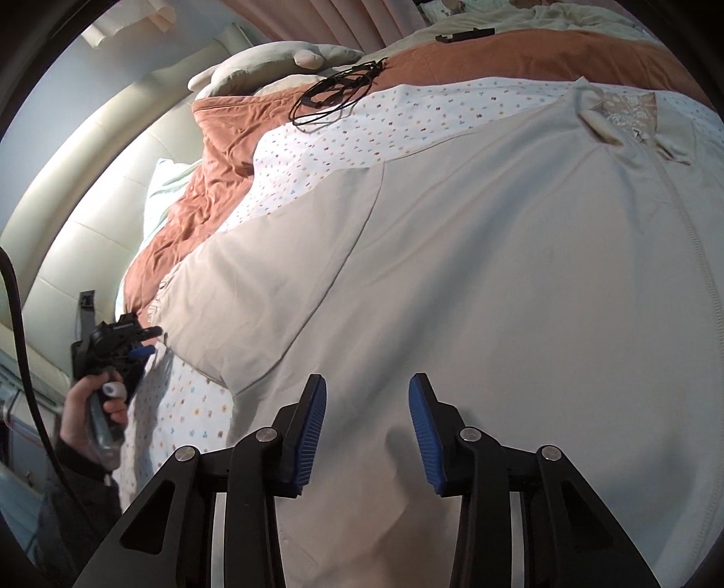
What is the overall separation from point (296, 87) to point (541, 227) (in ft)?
2.307

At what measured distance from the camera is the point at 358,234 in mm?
242

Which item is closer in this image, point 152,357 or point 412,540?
point 412,540

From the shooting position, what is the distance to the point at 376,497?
0.402 feet

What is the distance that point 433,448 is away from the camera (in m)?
0.077

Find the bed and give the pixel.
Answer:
(68,244)

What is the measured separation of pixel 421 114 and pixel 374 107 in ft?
0.324

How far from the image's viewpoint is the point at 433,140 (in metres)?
0.290

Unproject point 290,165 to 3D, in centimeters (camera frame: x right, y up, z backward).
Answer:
(-13.8, 27.3, -45.2)

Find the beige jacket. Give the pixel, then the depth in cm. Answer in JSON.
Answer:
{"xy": [498, 281], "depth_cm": 15.2}

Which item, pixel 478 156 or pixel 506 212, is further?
pixel 478 156

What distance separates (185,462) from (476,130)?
352 millimetres

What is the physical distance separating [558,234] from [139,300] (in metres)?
0.776

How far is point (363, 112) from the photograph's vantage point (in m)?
0.388

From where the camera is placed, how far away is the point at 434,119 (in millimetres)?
313

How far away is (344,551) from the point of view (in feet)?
0.356

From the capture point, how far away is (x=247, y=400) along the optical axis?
18.9 centimetres

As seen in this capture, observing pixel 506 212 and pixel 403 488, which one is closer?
pixel 403 488

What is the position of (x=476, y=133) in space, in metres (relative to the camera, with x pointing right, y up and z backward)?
(0.121, 0.195, -0.241)
